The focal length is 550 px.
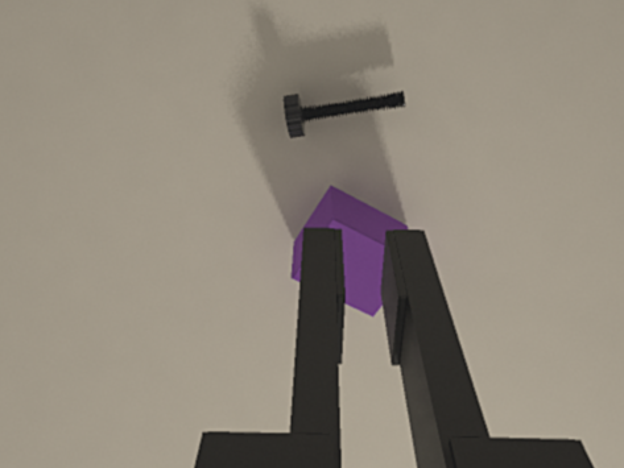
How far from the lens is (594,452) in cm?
23.1

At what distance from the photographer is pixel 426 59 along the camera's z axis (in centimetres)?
15.2

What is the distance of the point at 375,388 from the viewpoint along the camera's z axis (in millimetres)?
214

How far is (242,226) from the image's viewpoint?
17.9 centimetres

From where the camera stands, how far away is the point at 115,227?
17.9 centimetres

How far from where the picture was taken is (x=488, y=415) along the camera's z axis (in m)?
0.221

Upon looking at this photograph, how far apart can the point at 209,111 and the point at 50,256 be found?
0.075 m

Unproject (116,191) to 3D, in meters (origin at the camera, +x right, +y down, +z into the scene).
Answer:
(-0.061, -0.013, 0.173)

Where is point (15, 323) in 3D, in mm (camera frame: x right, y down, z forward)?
(-105, 32, 199)

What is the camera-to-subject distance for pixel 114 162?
16.8 cm

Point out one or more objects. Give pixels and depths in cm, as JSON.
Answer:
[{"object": "block", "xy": [358, 245], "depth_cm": 15.7}, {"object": "bolt", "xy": [337, 108], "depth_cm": 15.1}]

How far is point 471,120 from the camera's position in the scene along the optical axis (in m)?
0.160
